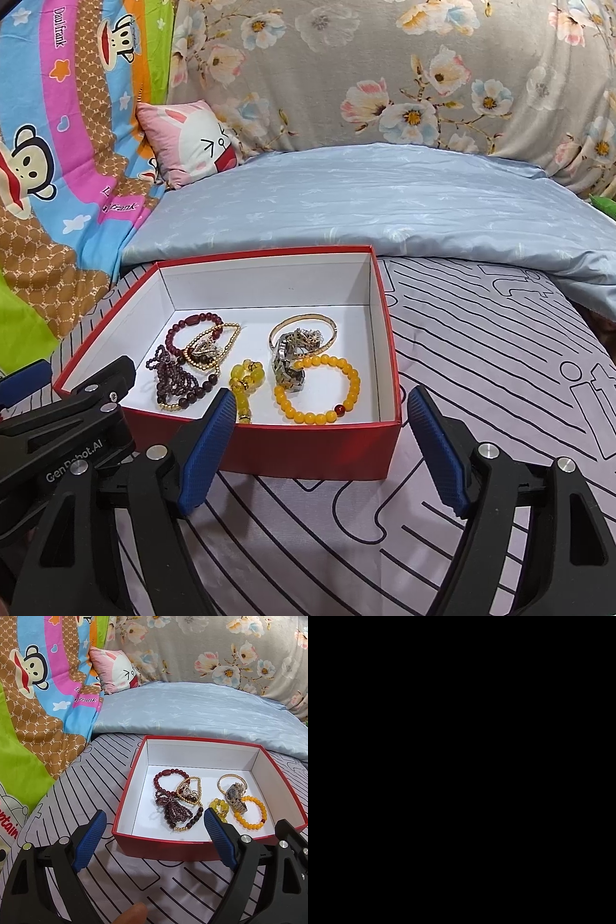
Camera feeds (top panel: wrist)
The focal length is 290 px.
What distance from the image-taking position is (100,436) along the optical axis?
7.8cm

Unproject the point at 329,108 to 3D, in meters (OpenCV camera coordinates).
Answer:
(0.066, -0.736, 0.899)

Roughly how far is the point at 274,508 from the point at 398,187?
23.18 inches

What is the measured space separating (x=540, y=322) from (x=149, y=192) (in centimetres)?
81.7

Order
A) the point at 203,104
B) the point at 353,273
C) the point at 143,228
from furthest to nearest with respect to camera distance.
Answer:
the point at 203,104 > the point at 143,228 > the point at 353,273

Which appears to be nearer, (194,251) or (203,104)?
(194,251)

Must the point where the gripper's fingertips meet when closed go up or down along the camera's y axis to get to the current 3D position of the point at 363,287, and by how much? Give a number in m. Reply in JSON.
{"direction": "up", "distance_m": 0.061}

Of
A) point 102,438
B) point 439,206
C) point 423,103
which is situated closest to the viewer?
point 102,438

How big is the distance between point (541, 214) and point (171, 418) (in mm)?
688

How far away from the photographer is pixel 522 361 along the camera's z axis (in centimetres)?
20.3

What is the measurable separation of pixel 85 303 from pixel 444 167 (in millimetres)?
975

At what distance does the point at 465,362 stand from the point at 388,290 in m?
0.12

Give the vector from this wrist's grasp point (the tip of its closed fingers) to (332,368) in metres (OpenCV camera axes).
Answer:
(0.012, 0.007, 0.102)

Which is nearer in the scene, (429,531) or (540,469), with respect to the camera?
(540,469)

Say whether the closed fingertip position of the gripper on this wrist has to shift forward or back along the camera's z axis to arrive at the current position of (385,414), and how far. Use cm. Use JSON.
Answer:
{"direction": "forward", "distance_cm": 3.4}

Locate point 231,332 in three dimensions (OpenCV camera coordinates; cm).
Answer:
(-7.4, 2.3, 28.1)

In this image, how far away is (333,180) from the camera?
63.2 centimetres

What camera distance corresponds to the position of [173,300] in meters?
0.32

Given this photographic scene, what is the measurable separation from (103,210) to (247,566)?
668mm

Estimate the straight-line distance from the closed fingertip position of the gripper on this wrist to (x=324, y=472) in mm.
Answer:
55

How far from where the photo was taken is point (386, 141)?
96.0 cm

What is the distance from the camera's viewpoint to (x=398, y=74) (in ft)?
2.46

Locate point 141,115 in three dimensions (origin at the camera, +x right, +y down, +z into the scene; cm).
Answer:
(-54.8, -63.1, 69.1)

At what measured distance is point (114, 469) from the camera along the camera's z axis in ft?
0.21

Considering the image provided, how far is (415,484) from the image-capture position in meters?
0.14

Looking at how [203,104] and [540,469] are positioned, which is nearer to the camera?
[540,469]

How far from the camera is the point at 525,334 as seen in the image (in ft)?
0.75
